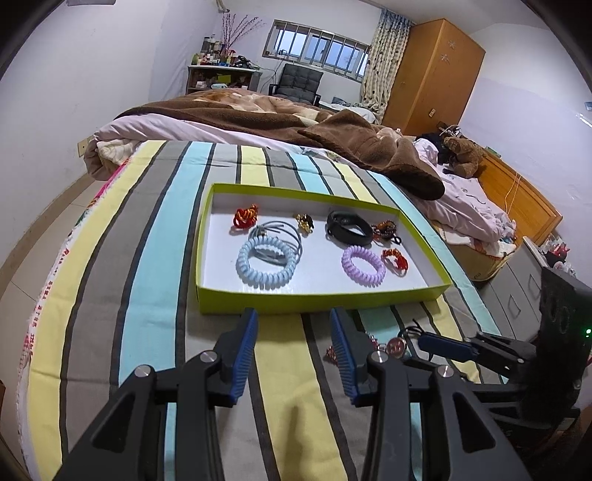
**Question:** closest to cam between the point at (413, 386) and the point at (121, 151)?
**Answer:** the point at (413, 386)

**Question:** camera distance: the point at (306, 369) less than the point at (350, 374)? Write 1 for yes and 0 for no.
**Answer:** 0

**Question:** Which one is farther, camera-wise: the point at (328, 288) or the point at (369, 66)?
**Answer:** the point at (369, 66)

**Question:** what's the real distance the point at (413, 386) to the point at (121, 151)
[centimetres]
**Answer:** 72.9 centimetres

**Question:** The point at (452, 104) — depth (centimetres)?
**Answer:** 141.1 centimetres

